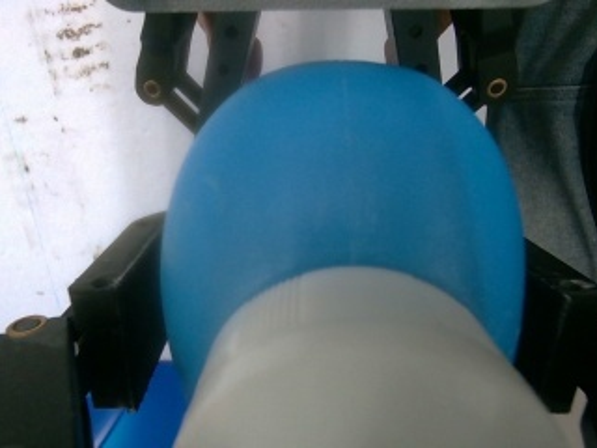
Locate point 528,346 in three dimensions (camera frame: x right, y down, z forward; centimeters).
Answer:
(4.4, 2.4, 8.1)

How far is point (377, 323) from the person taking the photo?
0.049 meters

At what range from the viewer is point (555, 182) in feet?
1.166

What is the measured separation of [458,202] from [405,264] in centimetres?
1.4

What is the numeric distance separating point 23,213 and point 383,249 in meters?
0.289

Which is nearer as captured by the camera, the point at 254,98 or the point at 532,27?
the point at 254,98

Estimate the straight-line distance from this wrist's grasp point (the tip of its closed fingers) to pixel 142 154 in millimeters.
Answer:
180

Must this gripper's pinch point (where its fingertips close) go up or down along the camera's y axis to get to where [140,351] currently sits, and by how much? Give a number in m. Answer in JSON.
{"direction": "down", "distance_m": 0.018}

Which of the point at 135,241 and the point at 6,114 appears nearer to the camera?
the point at 135,241

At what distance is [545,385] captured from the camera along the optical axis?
7.7cm

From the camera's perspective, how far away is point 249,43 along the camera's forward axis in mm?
107

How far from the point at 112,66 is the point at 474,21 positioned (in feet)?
0.684

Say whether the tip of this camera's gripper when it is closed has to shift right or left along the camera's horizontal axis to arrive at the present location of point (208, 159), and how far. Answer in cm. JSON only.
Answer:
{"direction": "left", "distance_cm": 1.8}

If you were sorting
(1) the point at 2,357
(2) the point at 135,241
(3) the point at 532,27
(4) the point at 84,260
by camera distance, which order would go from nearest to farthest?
(1) the point at 2,357
(2) the point at 135,241
(4) the point at 84,260
(3) the point at 532,27

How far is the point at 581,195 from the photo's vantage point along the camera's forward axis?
13.54 inches

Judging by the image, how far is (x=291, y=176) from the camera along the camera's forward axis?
0.063 metres

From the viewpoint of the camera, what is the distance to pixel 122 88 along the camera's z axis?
0.240 m

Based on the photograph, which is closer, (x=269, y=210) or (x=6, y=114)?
(x=269, y=210)

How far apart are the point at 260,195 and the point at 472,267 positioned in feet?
0.115

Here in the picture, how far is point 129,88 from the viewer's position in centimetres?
24.0

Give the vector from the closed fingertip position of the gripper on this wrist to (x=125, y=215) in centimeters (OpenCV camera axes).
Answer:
(-11.9, -1.3, 15.2)

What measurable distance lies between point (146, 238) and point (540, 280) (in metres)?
0.080

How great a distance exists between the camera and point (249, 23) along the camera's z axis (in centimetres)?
10.4

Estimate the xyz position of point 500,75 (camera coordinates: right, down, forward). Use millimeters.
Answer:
(53, -39, 110)

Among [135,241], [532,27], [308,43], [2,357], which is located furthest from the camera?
[532,27]

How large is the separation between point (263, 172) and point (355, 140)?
1.5cm

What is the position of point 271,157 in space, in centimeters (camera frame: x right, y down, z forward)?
(-0.4, -1.1, 6.4)
